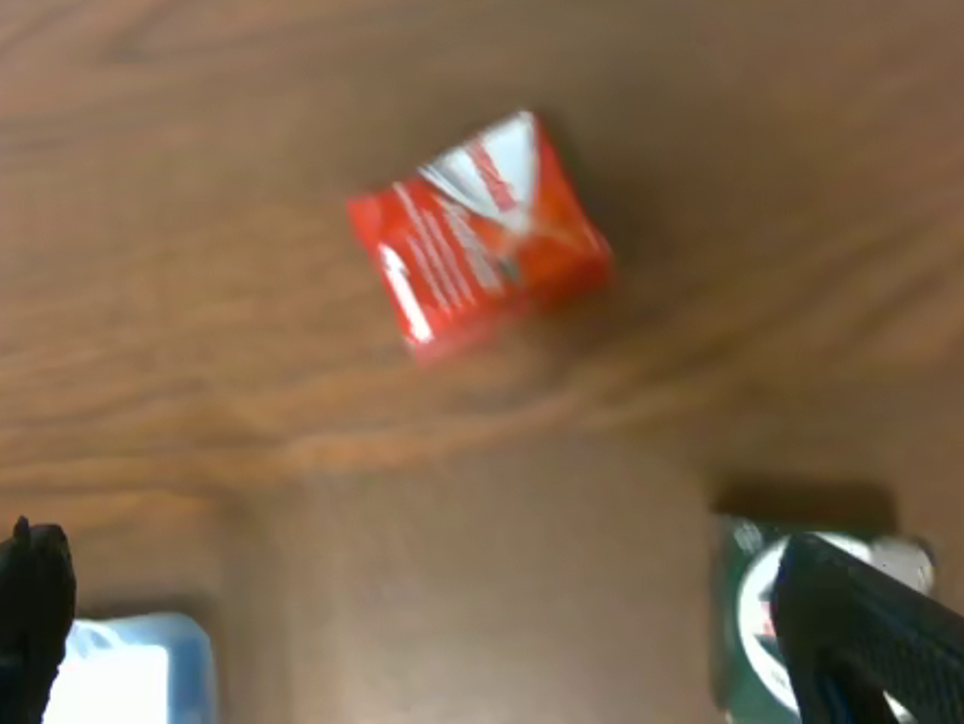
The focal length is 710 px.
**Are my finger tips less than 9.1 centimeters off from the red packet? Return a boolean.**
false

